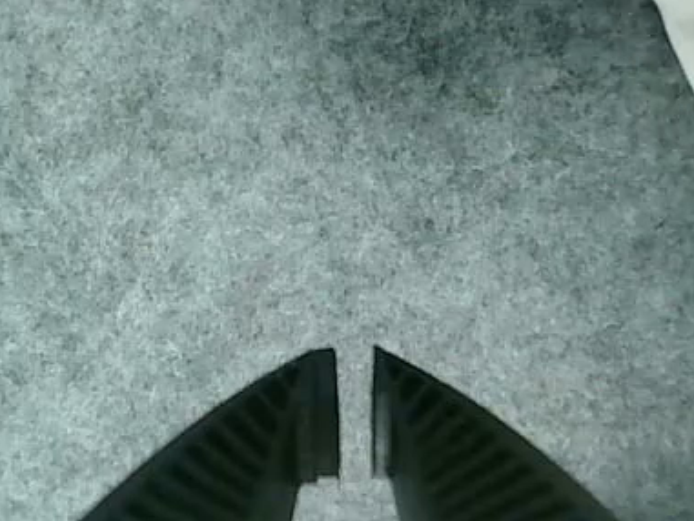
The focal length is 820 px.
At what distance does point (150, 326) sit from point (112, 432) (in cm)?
2.9

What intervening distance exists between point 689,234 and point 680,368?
0.095 ft

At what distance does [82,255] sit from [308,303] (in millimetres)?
47

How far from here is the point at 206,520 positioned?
3.76 inches

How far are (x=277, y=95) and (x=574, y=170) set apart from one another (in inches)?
2.32

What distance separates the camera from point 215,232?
168mm

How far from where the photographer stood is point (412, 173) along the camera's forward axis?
160 millimetres

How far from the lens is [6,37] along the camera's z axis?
15.6 cm

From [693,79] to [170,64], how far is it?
0.10m

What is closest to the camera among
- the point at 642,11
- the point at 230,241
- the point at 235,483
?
the point at 235,483

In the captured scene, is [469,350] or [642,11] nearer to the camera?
[642,11]

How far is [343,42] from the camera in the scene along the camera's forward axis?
15.2 centimetres

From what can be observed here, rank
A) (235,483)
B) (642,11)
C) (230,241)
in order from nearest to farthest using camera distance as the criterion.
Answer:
(235,483) < (642,11) < (230,241)

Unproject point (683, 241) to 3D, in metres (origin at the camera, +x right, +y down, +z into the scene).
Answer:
(0.067, -0.004, 0.161)

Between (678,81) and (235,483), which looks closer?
(235,483)

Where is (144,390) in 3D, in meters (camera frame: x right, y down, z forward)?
(-0.044, 0.028, 0.184)

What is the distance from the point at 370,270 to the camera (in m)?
0.17

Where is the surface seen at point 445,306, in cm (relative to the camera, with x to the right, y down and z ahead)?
(2.0, 1.0, 16.9)

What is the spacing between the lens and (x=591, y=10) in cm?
14.7

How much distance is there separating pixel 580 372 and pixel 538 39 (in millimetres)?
69

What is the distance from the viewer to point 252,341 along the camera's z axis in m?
0.18

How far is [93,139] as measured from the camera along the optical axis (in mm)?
163
